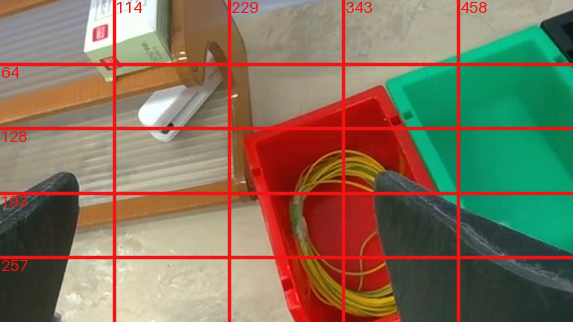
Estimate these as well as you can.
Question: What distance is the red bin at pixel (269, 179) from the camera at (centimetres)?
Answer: 39.6 centimeters

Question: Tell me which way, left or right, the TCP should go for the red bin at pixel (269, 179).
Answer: right

